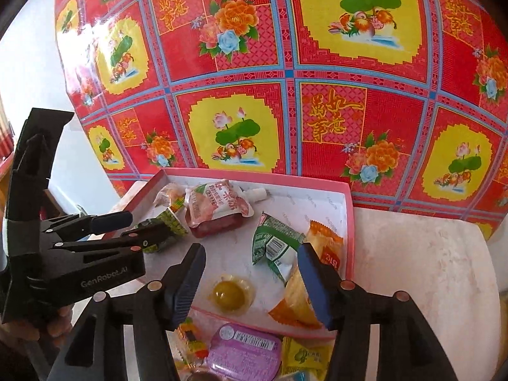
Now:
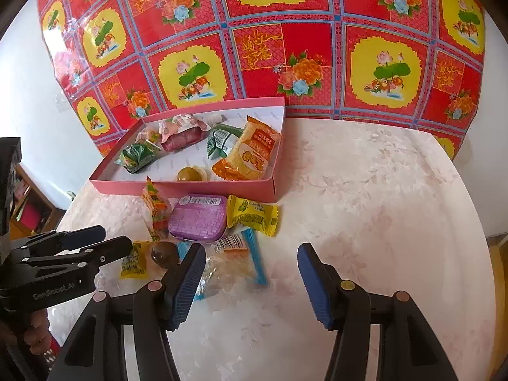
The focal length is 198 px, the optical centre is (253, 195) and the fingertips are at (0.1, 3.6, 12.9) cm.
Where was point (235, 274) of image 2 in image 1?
out of view
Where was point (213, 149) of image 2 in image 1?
[261, 258]
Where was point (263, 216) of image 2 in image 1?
[320, 368]
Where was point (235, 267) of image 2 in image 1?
out of view
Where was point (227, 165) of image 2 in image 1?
[289, 309]
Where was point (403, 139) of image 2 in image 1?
[457, 243]
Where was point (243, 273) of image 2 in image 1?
out of view
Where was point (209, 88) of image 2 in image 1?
[255, 154]
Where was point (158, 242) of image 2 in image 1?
[194, 372]
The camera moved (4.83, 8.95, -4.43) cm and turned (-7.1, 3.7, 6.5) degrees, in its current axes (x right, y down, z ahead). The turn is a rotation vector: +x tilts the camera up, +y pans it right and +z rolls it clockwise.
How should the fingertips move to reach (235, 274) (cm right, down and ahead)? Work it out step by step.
In image 1: out of view, so can't triangulate
Depth ≈ 13.6 cm
Right of the camera ≈ -1.3 cm
Down from the camera ≈ 5.7 cm
Offset = (right, down, depth) - fingertips = (-1.3, 5.7, 13.6) - (0.1, 3.6, 12.9) = (-1.4, 2.1, 0.7) cm
Would the fingertips close on that exact spot? no
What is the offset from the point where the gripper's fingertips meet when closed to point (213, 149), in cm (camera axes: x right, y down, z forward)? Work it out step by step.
In image 1: (261, 258)
Lens distortion: small
Corrected for the turn = (261, 258) rotated by (7.1, -3.7, -6.5) degrees = (254, 231)
Parallax in y = 231 - 149 = 82 px
Pixels from centre = 231 - 195 = 36 px
Depth = (focal length × move down - pixels from centre × move ahead) / parallax = (198 × 8.95 - 36 × (-4.43)) / 82 = (1772.1 - (-159.48)) / 82 = 1931.58 / 82 = 23.6 cm
Right of the camera ≈ -4.8 cm
Down from the camera ≈ -5.6 cm
Offset = (right, down, depth) - fingertips = (-4.8, -5.6, 23.6) - (0.1, 3.6, 12.9) = (-4.9, -9.2, 10.7) cm
Would the fingertips close on that exact spot? no
